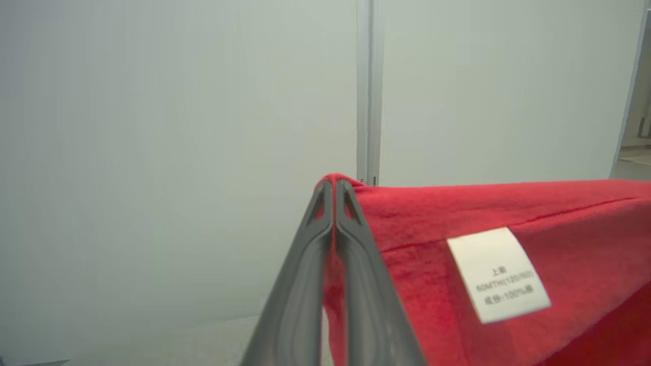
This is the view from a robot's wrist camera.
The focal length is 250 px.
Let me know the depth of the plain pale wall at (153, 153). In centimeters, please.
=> 54 cm.
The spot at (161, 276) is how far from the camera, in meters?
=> 0.61 m.
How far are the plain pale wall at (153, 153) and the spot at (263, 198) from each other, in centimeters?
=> 26 cm.
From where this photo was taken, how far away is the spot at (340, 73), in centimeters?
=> 60 cm.
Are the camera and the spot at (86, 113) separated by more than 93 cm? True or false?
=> False.
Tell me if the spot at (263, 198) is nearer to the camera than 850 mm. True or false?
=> True.
